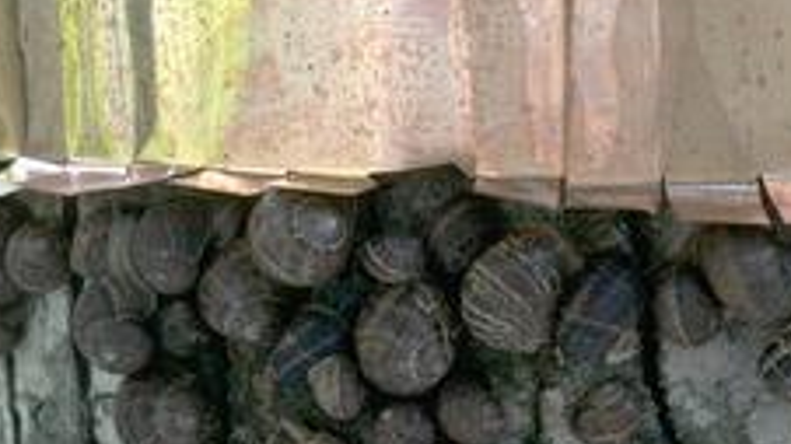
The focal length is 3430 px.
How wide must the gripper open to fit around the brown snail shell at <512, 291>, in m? 0.030 meters
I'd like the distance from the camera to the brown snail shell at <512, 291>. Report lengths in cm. 84.3 centimeters
